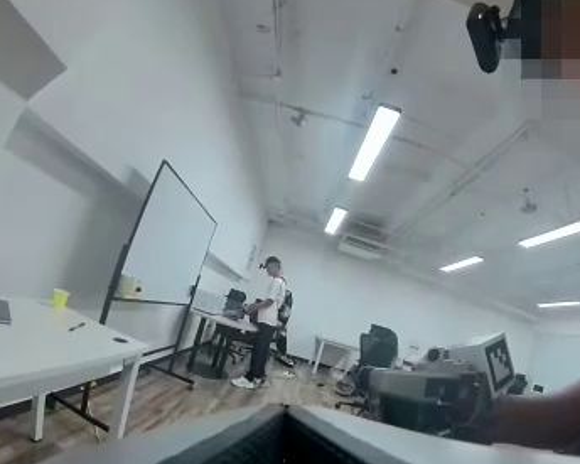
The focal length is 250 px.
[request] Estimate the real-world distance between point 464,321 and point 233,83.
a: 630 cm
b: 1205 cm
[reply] a
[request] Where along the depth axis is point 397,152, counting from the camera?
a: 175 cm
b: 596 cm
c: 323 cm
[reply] c
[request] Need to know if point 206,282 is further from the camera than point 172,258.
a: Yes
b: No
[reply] a
